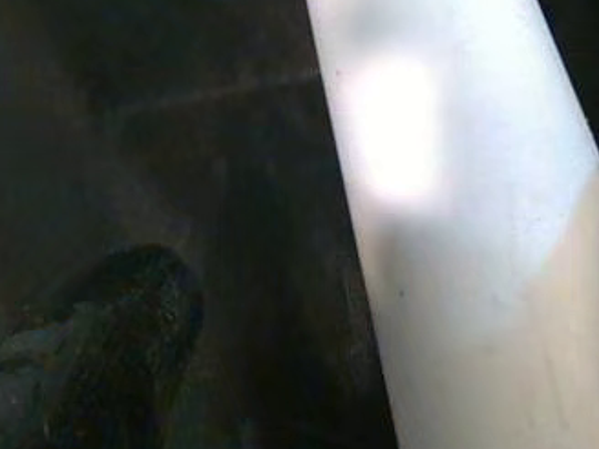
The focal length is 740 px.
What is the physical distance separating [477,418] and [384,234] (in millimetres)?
25

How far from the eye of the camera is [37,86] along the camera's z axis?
163 millimetres

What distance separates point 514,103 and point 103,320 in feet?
0.192

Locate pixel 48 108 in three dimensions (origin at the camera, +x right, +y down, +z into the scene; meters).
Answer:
(-0.054, -0.025, 0.161)

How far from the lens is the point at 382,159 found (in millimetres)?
100

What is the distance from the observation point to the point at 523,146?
3.71 inches

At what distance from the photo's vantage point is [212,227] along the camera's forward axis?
0.473ft

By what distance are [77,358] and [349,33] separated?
61 mm

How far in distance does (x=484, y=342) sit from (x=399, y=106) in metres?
0.033

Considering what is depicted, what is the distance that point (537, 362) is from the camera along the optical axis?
8.4cm

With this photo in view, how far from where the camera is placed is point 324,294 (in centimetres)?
13.5

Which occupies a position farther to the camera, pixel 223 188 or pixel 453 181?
pixel 223 188

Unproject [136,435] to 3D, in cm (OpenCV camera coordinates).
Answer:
(-1.5, 2.0, 7.4)

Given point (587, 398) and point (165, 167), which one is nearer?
point (587, 398)

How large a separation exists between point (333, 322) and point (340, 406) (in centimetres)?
1.4

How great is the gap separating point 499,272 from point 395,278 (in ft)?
0.045

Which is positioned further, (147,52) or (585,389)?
(147,52)

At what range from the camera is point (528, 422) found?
0.274 ft

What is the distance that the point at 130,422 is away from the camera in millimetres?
73

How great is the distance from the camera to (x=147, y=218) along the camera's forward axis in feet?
0.487

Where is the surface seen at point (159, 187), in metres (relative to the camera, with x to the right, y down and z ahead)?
(-0.028, -0.008, 0.150)
